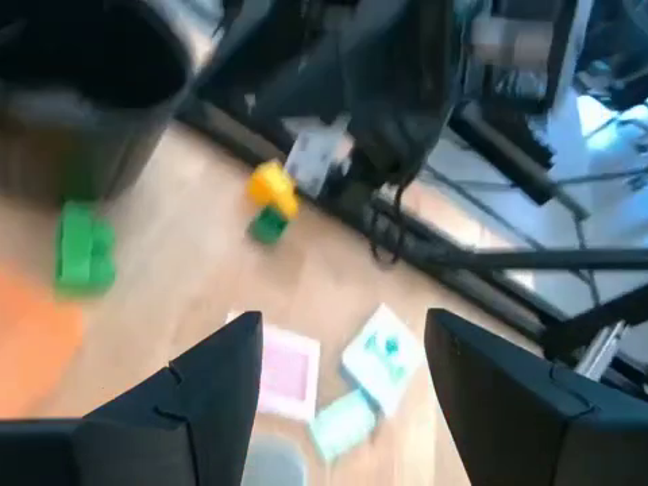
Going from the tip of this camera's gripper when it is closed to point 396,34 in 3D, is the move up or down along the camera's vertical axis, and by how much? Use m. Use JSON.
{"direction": "up", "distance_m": 0.102}

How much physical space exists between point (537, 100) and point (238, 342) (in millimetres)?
154

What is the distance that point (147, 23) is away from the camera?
0.359 meters

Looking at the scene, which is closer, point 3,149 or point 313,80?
point 313,80

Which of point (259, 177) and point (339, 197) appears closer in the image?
point (259, 177)

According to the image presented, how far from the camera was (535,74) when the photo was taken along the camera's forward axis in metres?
0.169

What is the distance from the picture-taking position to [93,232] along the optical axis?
0.335 m

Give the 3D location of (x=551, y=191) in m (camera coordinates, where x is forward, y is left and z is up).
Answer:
(0.789, -0.399, 0.091)

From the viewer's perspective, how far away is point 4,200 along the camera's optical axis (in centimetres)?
33.3

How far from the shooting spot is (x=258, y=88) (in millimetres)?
200

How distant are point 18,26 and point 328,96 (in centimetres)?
32.5

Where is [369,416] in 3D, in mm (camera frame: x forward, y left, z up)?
(398, -41, -158)

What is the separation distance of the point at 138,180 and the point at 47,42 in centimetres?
13.5

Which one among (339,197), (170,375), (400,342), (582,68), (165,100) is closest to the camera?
(170,375)

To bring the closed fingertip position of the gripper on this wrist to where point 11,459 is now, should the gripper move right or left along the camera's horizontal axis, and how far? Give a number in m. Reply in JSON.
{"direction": "left", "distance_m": 0.030}

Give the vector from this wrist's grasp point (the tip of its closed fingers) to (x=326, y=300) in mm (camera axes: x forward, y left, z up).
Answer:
(348, 3, -40)

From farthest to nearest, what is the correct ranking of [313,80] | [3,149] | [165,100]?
[165,100] > [3,149] > [313,80]

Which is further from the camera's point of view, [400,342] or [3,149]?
[400,342]

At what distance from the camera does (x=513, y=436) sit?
0.232ft

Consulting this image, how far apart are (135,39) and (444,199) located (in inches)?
18.69

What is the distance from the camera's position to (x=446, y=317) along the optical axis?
10.0 centimetres

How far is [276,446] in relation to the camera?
0.902 ft

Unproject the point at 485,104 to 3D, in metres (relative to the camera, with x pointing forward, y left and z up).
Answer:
(0.191, -0.069, 0.059)

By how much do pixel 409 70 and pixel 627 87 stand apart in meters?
3.861

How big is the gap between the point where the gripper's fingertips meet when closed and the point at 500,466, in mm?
47

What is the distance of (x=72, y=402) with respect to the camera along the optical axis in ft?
0.947

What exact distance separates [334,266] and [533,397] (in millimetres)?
425
